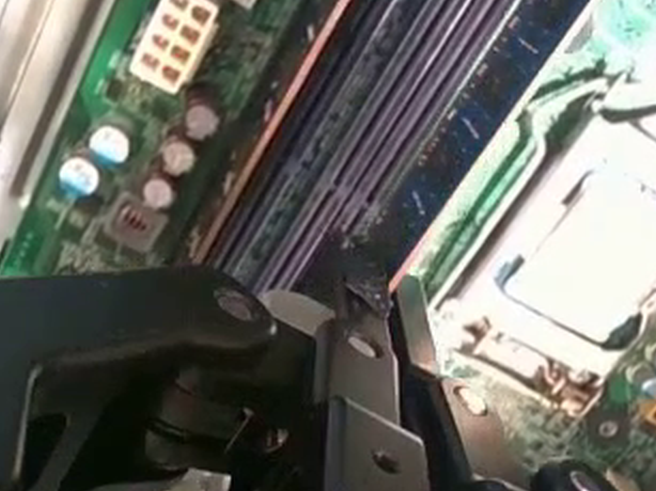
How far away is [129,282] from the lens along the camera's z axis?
10.5cm

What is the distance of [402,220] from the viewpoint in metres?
0.164

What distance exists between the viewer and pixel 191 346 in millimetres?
100

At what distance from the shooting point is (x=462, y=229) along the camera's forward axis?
7.69 inches

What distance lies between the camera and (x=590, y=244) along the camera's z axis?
0.635 feet

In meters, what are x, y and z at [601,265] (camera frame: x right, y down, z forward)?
(0.063, 0.005, 0.196)

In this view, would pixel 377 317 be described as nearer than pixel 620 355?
Yes

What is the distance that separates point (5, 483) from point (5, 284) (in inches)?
1.18

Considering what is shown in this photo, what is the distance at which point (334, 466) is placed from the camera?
86 mm

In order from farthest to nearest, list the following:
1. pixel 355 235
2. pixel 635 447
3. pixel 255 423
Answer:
pixel 635 447 > pixel 355 235 > pixel 255 423

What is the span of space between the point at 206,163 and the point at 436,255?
58mm

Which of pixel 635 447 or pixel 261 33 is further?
pixel 635 447

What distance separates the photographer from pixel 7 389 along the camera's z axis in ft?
0.255

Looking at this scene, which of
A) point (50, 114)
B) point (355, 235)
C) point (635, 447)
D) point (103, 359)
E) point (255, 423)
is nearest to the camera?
point (103, 359)

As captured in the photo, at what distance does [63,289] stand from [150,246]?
0.297ft

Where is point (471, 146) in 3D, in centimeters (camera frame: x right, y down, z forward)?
(2.7, -1.8, 16.1)

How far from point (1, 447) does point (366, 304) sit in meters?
0.078

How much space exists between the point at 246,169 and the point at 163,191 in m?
0.029

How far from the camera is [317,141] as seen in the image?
17.8 cm

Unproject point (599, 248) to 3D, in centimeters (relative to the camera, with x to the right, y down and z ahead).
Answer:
(6.2, 0.1, 19.4)

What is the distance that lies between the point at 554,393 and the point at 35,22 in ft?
0.492

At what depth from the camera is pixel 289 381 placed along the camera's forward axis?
0.373ft

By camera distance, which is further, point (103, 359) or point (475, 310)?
point (475, 310)
